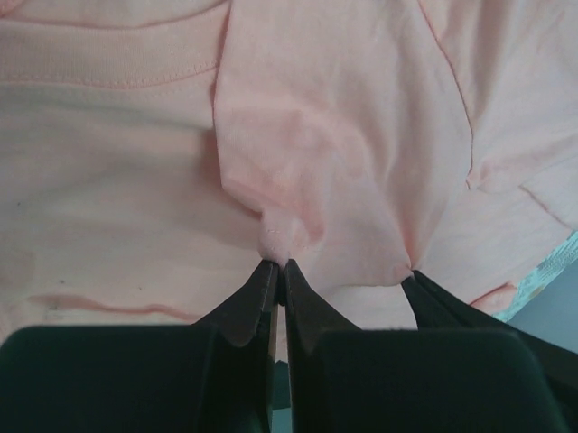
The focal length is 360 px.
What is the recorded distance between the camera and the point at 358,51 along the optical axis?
6.48 inches

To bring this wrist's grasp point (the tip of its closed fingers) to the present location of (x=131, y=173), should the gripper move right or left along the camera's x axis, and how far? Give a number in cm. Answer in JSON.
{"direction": "left", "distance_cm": 6.4}

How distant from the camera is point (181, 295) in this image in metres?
0.22

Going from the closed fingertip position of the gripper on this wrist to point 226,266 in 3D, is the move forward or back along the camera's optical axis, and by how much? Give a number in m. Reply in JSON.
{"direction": "forward", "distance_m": 0.069}

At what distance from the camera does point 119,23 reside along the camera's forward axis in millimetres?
119

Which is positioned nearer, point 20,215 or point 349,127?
point 20,215

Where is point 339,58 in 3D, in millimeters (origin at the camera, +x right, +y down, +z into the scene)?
(26, -75, 163)

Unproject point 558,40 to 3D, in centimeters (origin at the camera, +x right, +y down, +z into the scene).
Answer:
(17.9, -11.6, 22.7)

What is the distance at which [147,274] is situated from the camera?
0.19 m

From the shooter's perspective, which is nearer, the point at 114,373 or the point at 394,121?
the point at 114,373

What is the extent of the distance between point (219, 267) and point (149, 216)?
6.0 cm

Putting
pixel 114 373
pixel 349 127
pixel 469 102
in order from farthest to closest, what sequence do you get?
pixel 469 102 > pixel 349 127 > pixel 114 373

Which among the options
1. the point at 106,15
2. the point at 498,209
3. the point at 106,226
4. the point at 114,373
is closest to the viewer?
the point at 114,373

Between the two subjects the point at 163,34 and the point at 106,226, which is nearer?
the point at 163,34

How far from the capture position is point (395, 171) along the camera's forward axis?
0.723ft

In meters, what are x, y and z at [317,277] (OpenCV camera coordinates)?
(0.026, 0.041, 0.255)

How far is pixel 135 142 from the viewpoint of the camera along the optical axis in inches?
5.74

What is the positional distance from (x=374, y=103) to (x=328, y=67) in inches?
1.38

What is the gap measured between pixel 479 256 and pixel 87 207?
1.318 ft

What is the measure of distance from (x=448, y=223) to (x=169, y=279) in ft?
0.80

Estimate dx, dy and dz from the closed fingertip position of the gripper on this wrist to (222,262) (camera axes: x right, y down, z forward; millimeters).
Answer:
(-34, 8, 65)

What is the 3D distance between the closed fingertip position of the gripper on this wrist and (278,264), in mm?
19

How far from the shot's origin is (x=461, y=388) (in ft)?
0.10

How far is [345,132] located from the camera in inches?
7.48

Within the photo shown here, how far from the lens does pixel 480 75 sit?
7.95 inches

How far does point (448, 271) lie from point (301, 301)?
13.61 inches

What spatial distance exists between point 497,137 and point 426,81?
0.11 meters
